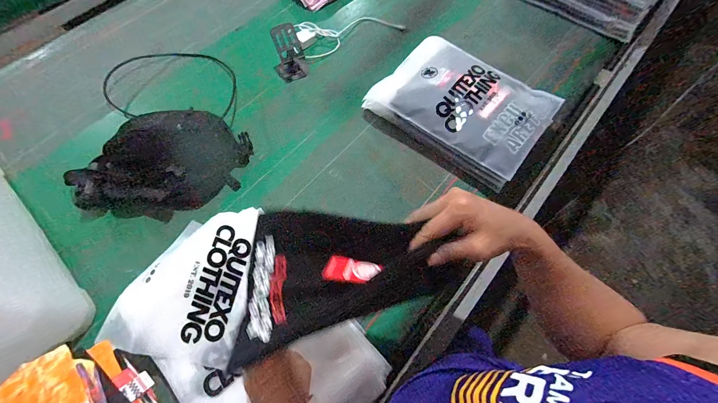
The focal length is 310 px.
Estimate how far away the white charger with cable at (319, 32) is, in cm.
83.8
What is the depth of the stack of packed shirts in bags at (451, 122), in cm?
68.1
